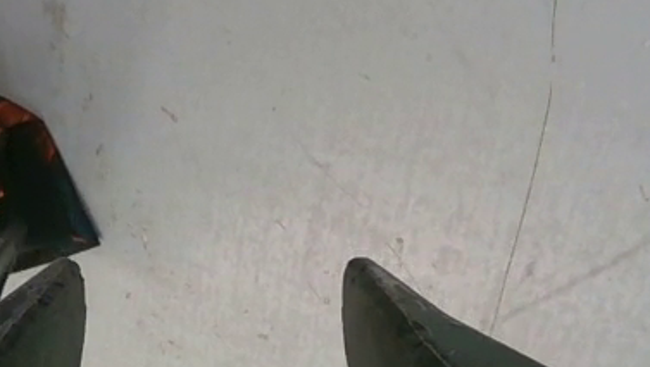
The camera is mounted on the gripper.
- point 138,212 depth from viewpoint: 27.7 cm
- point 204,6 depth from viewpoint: 23.6 cm
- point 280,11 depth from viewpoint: 22.8 cm
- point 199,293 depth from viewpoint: 28.2 cm
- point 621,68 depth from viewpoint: 20.3 cm
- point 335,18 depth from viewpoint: 22.3 cm
